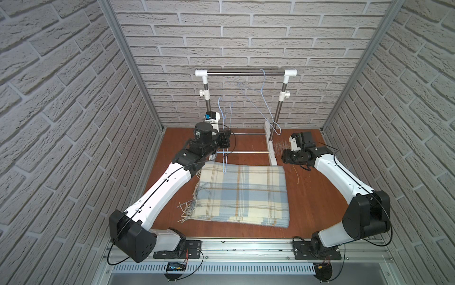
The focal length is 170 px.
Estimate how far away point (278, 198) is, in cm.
86.9
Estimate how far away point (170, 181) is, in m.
0.47
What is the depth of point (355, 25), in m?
0.78
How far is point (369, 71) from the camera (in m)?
0.86
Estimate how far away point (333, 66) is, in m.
0.92
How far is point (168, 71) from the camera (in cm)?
94.7
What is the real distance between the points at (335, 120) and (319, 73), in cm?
36.2
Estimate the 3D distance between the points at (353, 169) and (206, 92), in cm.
90.7
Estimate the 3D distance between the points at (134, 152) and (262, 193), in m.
0.73
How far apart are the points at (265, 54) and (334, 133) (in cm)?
70.2
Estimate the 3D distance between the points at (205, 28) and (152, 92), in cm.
50.0
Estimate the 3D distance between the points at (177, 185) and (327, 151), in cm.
51.7
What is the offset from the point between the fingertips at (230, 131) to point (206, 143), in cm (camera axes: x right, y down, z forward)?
-7.7, 5.2, -17.6
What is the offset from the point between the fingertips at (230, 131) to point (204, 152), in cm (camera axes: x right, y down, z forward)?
-8.6, 8.1, -16.1
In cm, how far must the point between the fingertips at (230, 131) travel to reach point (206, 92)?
23.4
